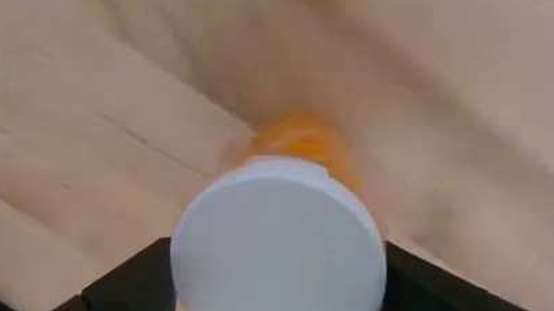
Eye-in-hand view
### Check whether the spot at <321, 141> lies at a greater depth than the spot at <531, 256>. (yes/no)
no

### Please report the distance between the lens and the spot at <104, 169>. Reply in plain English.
Approximately 0.173 metres.

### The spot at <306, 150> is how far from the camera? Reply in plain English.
Its depth is about 0.115 metres.

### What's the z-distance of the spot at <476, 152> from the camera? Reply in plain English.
Somewhere near 0.160 metres.

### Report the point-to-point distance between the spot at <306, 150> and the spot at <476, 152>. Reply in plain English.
Straight line: 0.076 metres.

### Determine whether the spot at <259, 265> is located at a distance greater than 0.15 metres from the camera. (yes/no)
no

